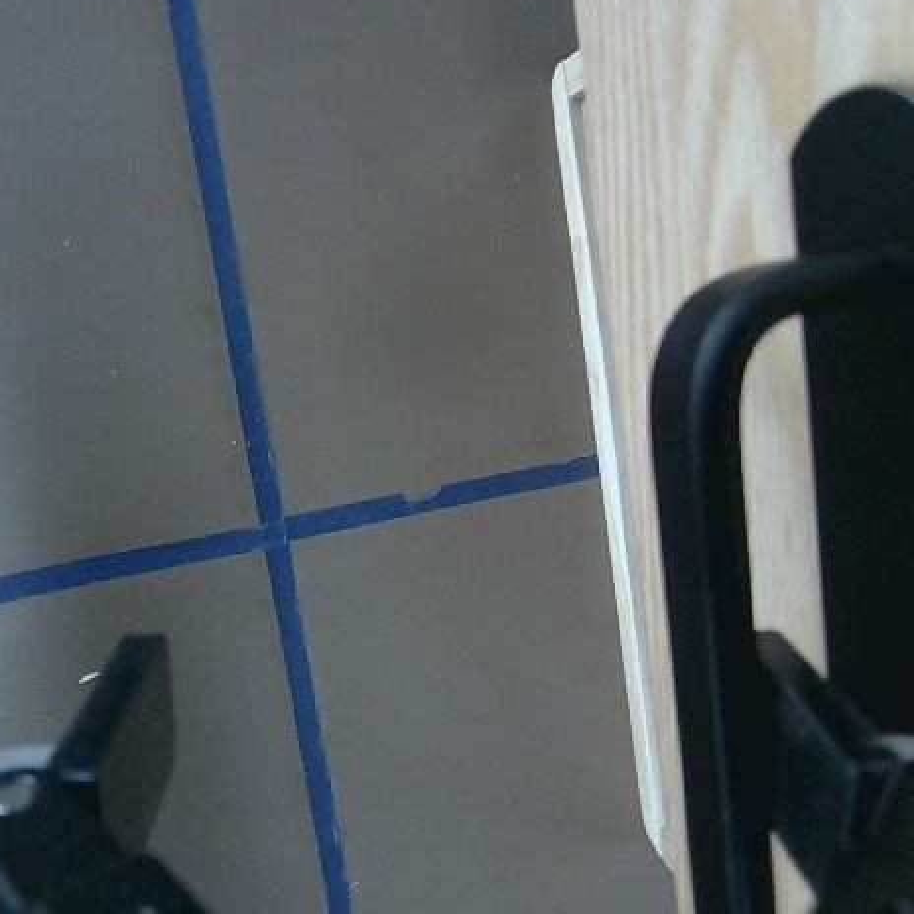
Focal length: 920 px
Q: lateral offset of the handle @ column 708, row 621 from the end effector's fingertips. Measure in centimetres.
3.4 centimetres to the right, approximately.

